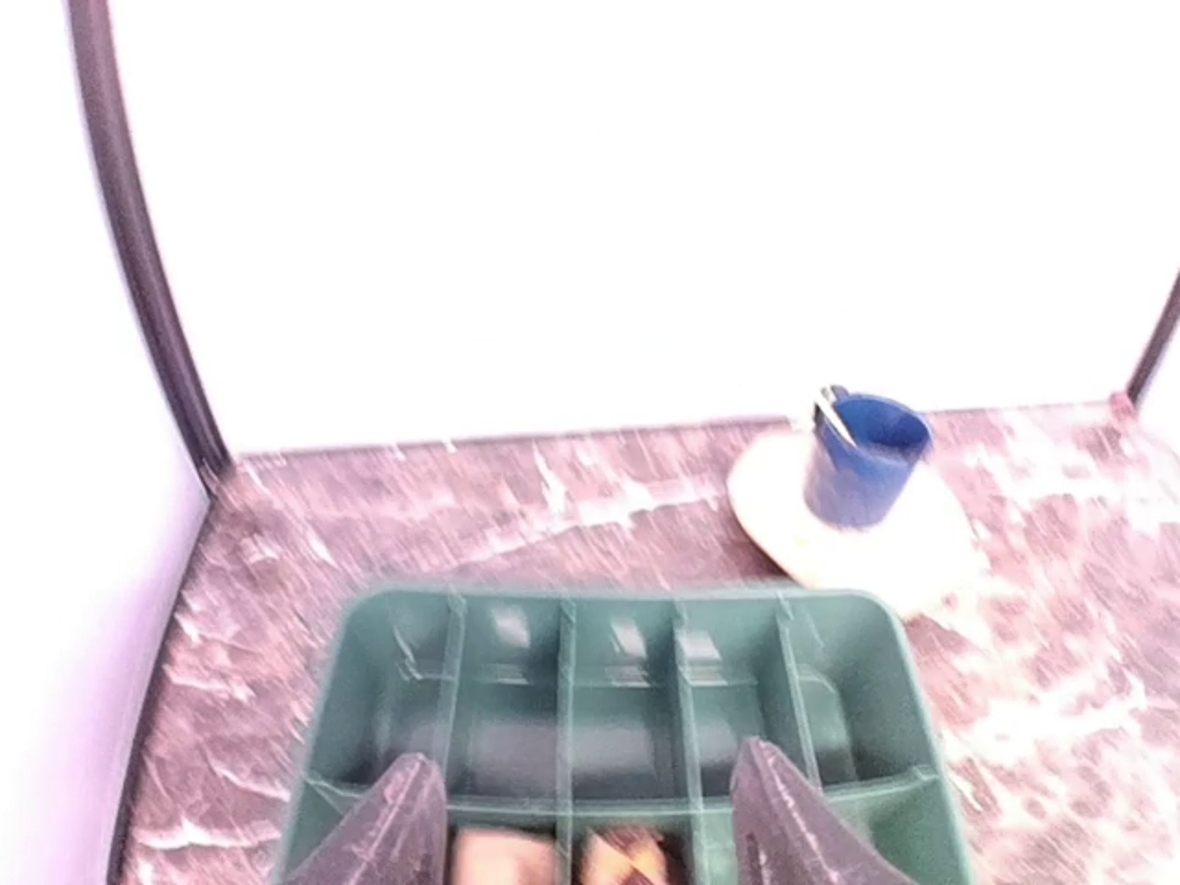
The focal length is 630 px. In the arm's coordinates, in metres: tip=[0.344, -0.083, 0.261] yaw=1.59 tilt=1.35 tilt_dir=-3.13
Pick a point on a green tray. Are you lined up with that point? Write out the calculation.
Green tray: pixel (509, 686)
Going straight down, the gripper lands: below the image
Offset right in the image ≈ -0.038 m
Offset up in the image ≈ 0.172 m
Image right, in the arm's axes = (cos(yaw), sin(yaw)) = (cos(1.59), sin(1.59)) = (-0.019, 1.000)
Image up, in the arm's axes = (-sin(yaw), cos(yaw)) = (-1.000, -0.019)
Move = offset right · image right + offset up · image up = -0.038 · (-0.019, 1.000) + 0.172 · (-1.000, -0.019) = (-0.171, -0.041) m
Target = tip + move = (0.344, -0.083) + (-0.171, -0.041) = (0.173, -0.124) m
Length of the move = √((-0.171)² + (-0.041)²) = 0.176 m
Lined up (within 0.02 m)? 0.176 ≥ 0.02, so no
